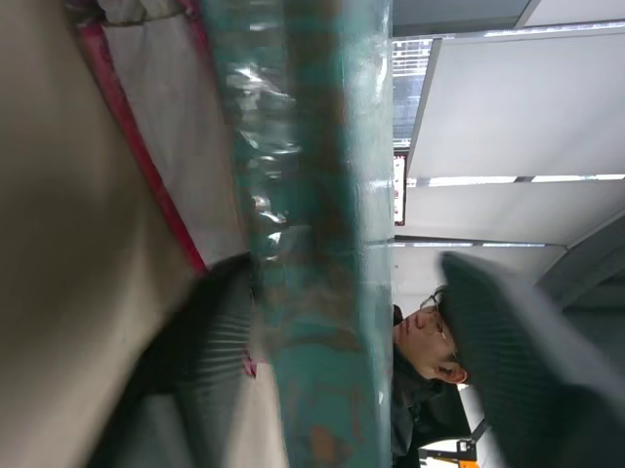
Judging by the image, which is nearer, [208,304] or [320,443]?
[208,304]

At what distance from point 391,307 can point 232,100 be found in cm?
7.7

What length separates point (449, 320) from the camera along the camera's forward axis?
92 mm

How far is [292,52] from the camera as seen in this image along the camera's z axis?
0.074 metres

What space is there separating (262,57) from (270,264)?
4.4cm

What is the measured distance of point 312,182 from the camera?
0.082m

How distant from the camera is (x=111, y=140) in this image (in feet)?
0.297

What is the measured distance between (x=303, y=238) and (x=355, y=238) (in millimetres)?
12

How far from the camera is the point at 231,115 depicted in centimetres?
7.8

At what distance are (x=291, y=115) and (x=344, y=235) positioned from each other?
0.091ft

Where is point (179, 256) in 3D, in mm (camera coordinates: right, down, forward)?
(-41, 7, 116)

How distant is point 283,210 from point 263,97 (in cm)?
2.4

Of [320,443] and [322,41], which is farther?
[320,443]

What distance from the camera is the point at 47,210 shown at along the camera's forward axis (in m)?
0.075

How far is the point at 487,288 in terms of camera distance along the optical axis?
78mm

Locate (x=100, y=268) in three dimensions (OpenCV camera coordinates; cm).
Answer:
(-4.9, 0.8, 8.7)

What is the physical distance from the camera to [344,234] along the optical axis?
85 millimetres

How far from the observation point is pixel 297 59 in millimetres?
75

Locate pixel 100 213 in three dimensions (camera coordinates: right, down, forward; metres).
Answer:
(-0.049, -0.005, 0.088)

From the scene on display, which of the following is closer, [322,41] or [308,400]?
[322,41]
